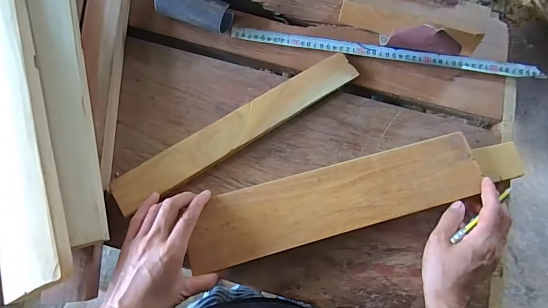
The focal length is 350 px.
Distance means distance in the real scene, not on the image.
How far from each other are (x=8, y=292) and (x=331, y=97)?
0.431m

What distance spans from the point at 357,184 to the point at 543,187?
4.167 feet

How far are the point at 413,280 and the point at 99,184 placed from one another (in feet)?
1.297

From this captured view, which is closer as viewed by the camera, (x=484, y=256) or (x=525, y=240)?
(x=484, y=256)

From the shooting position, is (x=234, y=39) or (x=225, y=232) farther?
(x=234, y=39)

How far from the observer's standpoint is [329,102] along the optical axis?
1.613 feet

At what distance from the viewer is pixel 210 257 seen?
1.336 ft

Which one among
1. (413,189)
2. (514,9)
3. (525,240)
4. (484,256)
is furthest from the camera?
(514,9)

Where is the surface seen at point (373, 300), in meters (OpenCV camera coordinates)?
(0.121, 0.175, 0.423)

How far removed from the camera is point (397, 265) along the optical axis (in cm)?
43.4

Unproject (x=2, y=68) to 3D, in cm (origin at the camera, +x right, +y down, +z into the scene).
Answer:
(-32.6, -10.3, 41.8)

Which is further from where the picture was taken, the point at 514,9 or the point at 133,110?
the point at 514,9

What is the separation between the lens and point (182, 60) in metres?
0.511

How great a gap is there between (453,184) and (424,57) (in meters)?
0.199

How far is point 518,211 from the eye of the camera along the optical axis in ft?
4.322

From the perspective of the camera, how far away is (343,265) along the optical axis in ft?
1.423

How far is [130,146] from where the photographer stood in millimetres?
468

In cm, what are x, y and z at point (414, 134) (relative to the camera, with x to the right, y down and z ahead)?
(19.6, -2.8, 47.7)

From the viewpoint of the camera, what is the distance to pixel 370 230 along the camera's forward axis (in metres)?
0.443

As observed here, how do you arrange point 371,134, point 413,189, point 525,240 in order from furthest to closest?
1. point 525,240
2. point 371,134
3. point 413,189

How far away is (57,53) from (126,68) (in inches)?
3.45

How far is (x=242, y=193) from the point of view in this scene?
1.392ft

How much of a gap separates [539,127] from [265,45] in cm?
137.0
